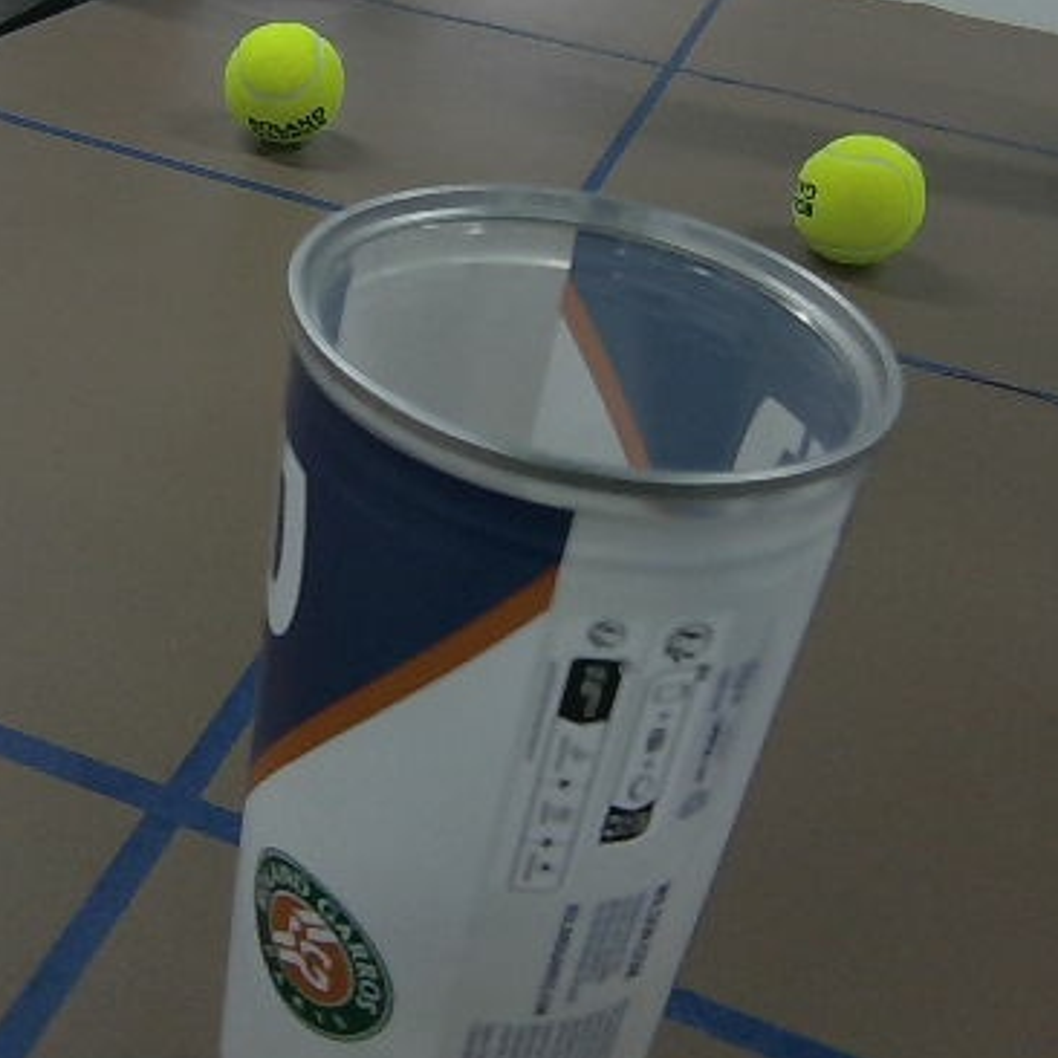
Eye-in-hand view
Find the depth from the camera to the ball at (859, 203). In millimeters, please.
Around 704 millimeters
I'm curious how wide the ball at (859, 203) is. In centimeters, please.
Around 6.5 centimeters
